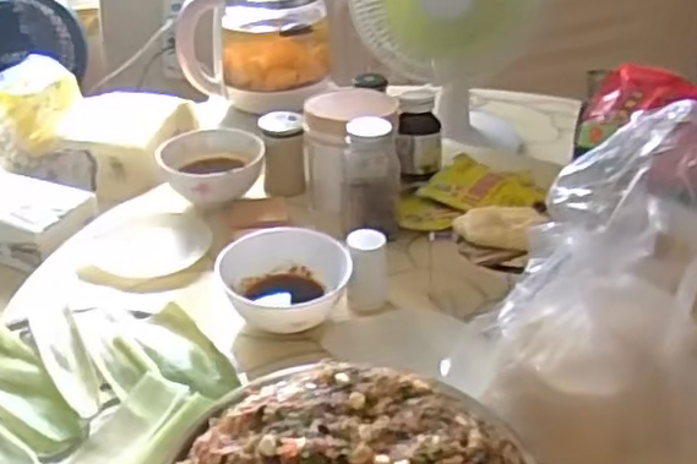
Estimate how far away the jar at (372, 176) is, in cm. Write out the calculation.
Edge pixels: (372, 116), (372, 229)
Physical span ~ 10.6 cm
Span in the image = 229 - 116 = 113 px
Focal length ~ 800 px
Distance = focal length * physical span / span in the image = 800 * 10.6 / 113 = 75.0 cm
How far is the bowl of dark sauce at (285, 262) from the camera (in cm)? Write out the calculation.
Edge pixels: (214, 273), (352, 273)
Physical span ~ 11.5 cm
Span in the image = 352 - 214 = 138 px
Distance = focal length * physical span / span in the image = 800 * 11.5 / 138 = 66.7 cm
